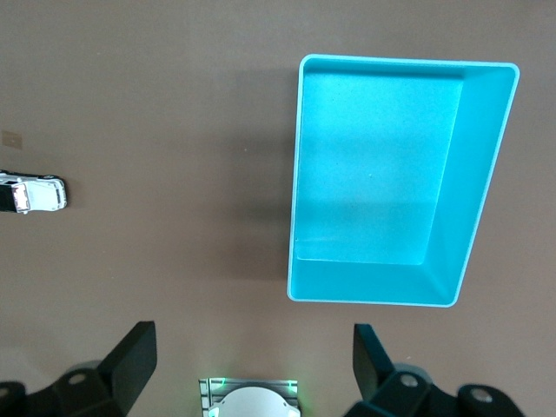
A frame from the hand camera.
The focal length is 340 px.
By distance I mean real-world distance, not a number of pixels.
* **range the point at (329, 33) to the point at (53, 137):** 427 mm
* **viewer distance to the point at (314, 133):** 489 mm
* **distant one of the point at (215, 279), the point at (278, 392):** The point at (278, 392)
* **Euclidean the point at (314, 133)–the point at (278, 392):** 523 mm
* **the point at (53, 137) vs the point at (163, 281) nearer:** The point at (53, 137)
